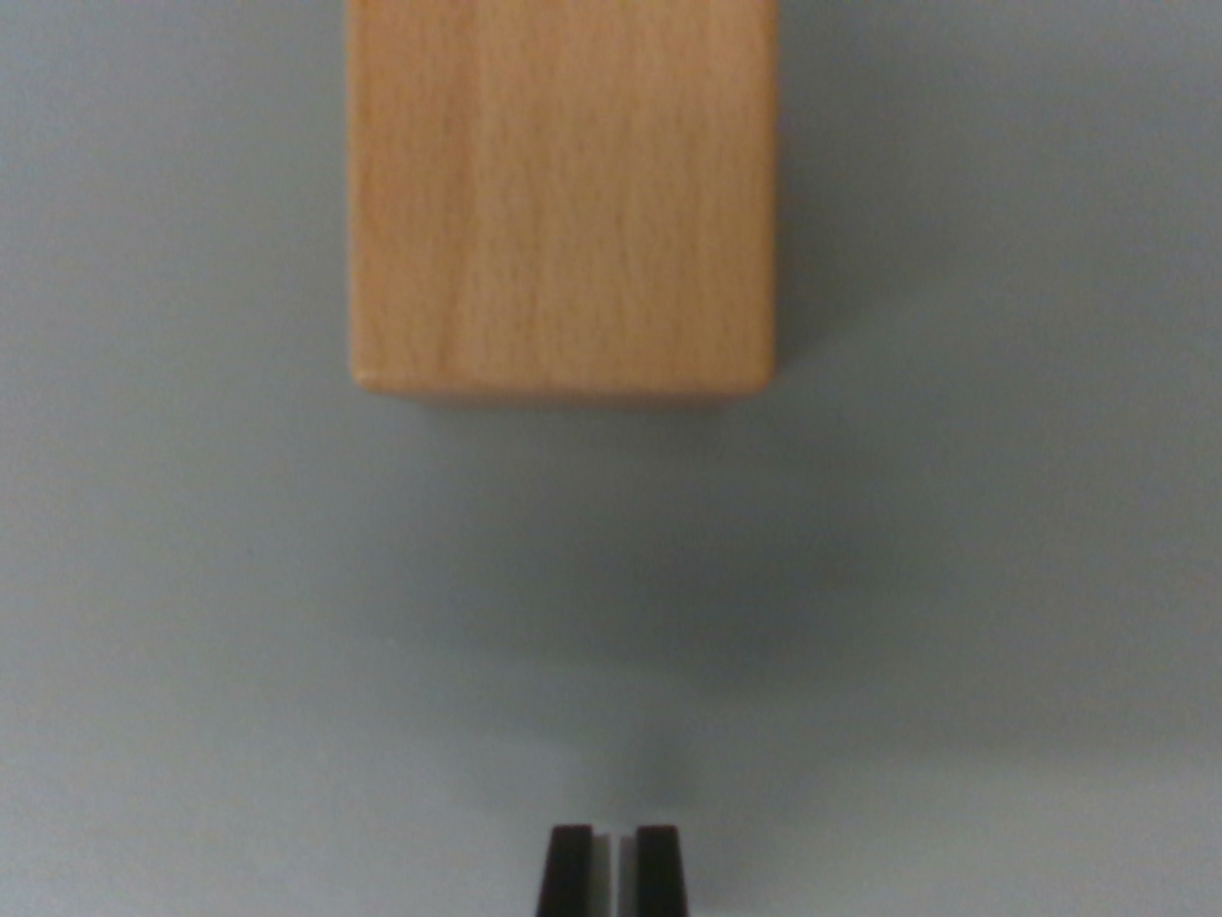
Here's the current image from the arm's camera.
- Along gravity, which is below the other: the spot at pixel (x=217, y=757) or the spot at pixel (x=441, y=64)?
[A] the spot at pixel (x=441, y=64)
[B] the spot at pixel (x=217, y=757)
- [B] the spot at pixel (x=217, y=757)
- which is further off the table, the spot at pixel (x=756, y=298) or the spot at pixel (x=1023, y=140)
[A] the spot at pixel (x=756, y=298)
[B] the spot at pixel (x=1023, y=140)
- [A] the spot at pixel (x=756, y=298)
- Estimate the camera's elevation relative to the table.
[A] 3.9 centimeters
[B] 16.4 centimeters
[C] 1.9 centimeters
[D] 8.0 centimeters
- [B] 16.4 centimeters
